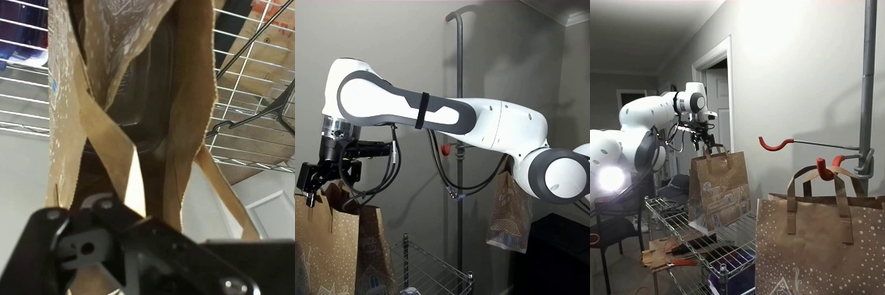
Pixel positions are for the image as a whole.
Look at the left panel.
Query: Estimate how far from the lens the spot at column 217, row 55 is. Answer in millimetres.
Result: It's about 765 mm away.
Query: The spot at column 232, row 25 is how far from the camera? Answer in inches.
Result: About 29.1 in.
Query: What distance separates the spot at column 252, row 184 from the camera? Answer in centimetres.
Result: About 193.9 cm.
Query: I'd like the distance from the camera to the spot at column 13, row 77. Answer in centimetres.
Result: Approximately 104.3 cm.
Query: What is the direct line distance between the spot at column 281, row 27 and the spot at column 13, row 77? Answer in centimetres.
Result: About 85.0 cm, straight-line.
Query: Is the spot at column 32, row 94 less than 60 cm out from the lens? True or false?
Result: false
